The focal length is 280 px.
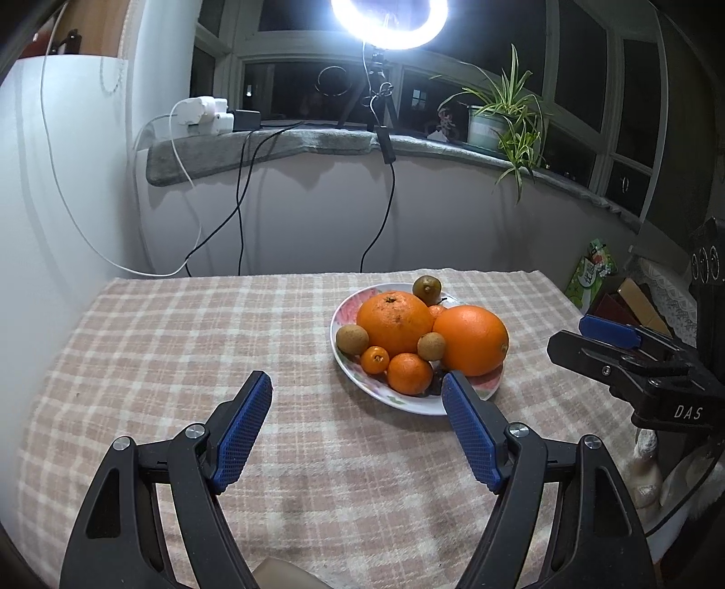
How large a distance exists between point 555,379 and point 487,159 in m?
0.437

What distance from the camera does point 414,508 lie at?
158mm

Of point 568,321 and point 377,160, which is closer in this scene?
point 568,321

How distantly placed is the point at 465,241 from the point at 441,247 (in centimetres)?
6.1

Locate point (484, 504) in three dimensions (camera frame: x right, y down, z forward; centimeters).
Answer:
(9.8, 15.6, 15.7)

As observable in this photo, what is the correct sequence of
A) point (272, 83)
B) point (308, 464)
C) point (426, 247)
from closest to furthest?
point (308, 464) < point (426, 247) < point (272, 83)

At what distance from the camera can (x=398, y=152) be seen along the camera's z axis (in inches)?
17.59

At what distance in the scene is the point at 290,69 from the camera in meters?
0.862

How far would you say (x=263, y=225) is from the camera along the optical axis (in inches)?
19.57

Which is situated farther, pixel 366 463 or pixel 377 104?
pixel 377 104

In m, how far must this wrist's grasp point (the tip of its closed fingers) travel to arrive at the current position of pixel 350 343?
0.101

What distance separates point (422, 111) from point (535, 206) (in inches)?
30.02

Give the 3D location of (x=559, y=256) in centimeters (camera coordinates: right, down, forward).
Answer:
(60.2, -13.3, 66.7)

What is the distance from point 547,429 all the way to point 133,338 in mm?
465

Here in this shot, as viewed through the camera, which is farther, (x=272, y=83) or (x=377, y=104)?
(x=272, y=83)

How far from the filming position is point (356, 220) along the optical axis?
52.3cm

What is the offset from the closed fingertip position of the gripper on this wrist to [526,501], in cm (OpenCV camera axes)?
(4.0, 1.3, -8.6)

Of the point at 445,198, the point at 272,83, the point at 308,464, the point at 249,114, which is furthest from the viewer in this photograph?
the point at 272,83

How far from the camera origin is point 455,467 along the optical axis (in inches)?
7.26

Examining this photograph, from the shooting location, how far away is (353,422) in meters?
0.219

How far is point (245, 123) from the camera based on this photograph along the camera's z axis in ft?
1.321

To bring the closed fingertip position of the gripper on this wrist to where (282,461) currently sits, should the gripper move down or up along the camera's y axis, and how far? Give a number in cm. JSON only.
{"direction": "down", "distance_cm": 8.5}

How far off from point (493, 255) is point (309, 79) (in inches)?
42.19

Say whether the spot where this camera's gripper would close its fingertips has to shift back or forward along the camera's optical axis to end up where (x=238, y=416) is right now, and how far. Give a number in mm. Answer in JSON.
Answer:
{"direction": "back", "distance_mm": 49}

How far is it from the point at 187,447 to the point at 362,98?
0.593m

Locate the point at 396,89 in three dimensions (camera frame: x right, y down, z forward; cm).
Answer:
(16.5, -90.5, 93.0)

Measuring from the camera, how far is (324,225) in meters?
0.518
